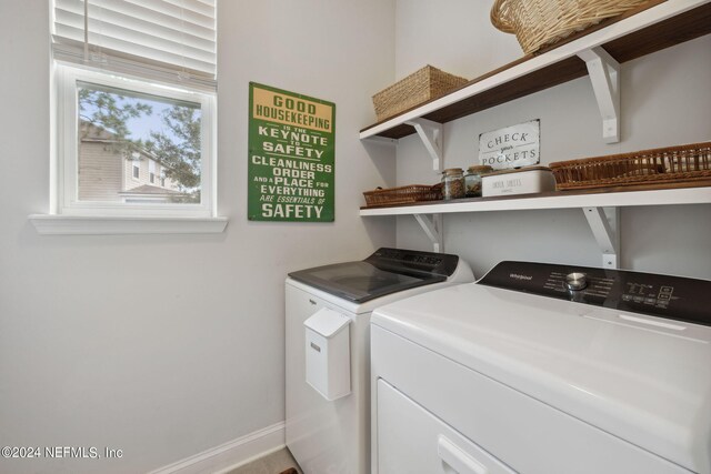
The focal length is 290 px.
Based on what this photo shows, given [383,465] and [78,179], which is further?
[78,179]

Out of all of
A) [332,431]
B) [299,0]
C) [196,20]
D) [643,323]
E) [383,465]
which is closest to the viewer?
[643,323]

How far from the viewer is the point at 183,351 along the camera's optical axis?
1.38 meters

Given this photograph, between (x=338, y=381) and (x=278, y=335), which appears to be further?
(x=278, y=335)

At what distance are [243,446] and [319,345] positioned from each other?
0.93 metres

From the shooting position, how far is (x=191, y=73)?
138cm

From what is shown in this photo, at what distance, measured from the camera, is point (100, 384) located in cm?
122

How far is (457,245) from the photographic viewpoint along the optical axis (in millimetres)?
1663

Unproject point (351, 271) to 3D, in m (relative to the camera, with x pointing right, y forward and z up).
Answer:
(-0.02, 1.50, -0.18)

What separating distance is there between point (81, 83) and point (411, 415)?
70.3 inches

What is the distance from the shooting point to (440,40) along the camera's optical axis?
5.71 feet

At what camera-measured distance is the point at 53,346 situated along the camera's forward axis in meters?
1.14

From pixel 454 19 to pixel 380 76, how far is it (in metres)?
0.54

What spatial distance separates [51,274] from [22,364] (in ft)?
1.12

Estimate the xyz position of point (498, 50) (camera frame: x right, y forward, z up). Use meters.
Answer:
(0.70, 1.44, 0.91)

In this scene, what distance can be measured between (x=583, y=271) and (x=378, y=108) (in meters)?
1.33

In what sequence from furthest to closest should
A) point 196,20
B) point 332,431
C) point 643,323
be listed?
point 196,20 > point 332,431 > point 643,323

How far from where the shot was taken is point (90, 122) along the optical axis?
1257 mm

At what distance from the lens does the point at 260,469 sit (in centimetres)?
149

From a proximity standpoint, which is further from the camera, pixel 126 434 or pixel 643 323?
pixel 126 434

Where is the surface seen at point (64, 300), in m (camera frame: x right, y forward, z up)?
(-1.14, 1.16, -0.25)

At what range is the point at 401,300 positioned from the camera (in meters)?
1.05

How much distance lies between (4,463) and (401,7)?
3052 mm
